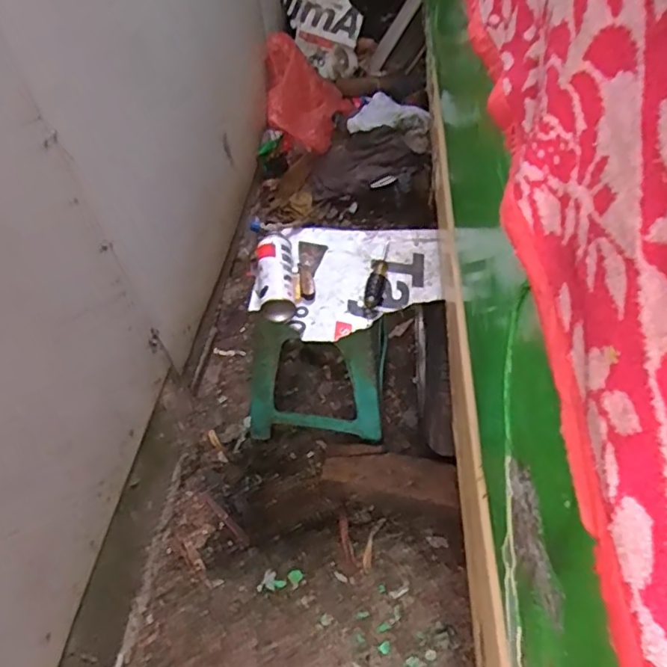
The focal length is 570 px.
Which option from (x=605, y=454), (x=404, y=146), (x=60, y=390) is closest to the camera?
(x=605, y=454)

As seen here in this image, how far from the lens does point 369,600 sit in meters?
1.19

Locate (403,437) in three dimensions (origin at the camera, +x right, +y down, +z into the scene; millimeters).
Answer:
(172, 257, 1407)

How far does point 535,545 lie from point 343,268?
28.97 inches

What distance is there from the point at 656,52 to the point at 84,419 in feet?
3.13

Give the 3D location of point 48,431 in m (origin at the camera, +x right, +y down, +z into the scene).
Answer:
(-0.441, 0.151, 0.883)

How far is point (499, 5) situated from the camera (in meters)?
0.56

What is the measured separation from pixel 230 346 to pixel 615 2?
1340 millimetres

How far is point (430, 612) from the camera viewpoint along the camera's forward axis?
3.829ft

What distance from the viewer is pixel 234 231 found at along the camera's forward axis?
1667 mm

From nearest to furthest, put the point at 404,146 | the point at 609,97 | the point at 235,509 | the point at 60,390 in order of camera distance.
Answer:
the point at 609,97 < the point at 60,390 < the point at 235,509 < the point at 404,146

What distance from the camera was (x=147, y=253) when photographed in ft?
3.73

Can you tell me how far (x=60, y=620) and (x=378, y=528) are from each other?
0.64 metres

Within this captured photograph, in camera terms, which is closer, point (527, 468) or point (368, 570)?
point (527, 468)

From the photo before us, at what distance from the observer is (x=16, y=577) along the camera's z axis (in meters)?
0.84

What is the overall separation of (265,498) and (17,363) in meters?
0.72

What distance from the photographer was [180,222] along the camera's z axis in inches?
49.39

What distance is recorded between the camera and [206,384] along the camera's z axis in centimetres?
151.2

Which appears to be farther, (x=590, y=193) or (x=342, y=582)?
(x=342, y=582)

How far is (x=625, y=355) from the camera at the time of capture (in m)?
0.29

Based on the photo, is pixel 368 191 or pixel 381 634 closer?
pixel 381 634

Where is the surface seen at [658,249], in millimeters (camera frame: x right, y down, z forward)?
(155, -40, 273)

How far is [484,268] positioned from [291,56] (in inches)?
47.32
